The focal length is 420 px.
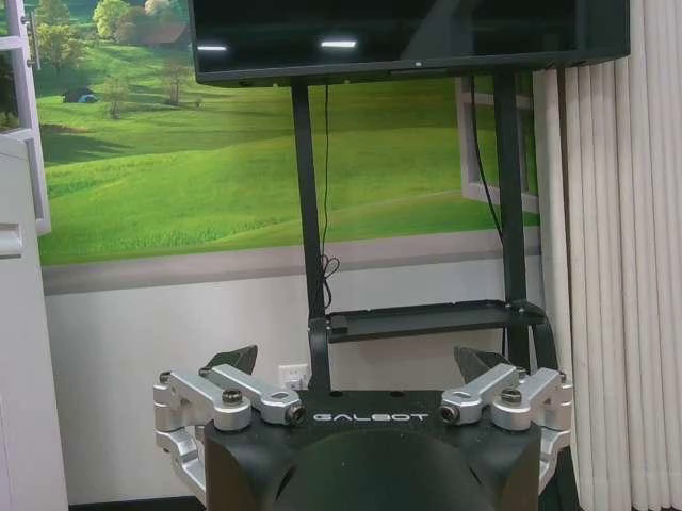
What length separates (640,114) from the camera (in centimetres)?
101.2

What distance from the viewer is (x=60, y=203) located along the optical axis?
3.828ft

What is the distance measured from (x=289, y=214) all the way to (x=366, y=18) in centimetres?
52.1

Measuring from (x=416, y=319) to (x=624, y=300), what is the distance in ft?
1.799

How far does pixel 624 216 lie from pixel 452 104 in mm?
527

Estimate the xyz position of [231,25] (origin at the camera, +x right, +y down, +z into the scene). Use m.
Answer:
(-0.221, -0.499, 0.882)

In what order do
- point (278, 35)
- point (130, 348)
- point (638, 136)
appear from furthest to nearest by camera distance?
point (130, 348) > point (638, 136) > point (278, 35)

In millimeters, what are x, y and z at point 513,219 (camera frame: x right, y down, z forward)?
(450, -99, 1055)

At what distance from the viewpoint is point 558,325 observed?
106.0cm

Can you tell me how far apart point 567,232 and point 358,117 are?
626 mm

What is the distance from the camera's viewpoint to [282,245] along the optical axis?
117.8cm

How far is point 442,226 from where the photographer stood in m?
1.177

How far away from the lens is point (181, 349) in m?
1.198

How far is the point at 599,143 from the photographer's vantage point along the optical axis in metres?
1.022

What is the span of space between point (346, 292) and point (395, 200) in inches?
11.55

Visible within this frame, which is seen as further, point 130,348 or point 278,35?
point 130,348

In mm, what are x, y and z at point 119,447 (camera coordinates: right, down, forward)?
(-633, 556, 1217)

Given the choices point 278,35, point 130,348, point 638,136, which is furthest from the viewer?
point 130,348

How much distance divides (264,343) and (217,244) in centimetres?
31.2

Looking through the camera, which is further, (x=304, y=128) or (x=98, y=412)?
(x=98, y=412)

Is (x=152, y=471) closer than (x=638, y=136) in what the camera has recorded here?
No

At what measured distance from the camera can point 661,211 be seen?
3.367 feet

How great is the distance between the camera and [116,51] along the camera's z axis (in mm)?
1141
